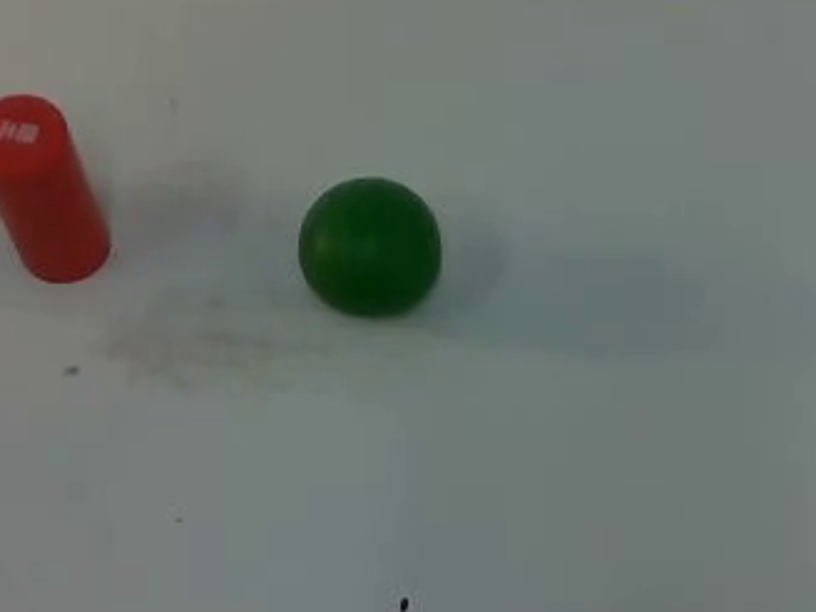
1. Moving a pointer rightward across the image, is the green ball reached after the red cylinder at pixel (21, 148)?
yes
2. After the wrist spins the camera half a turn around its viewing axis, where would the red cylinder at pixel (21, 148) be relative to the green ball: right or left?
right
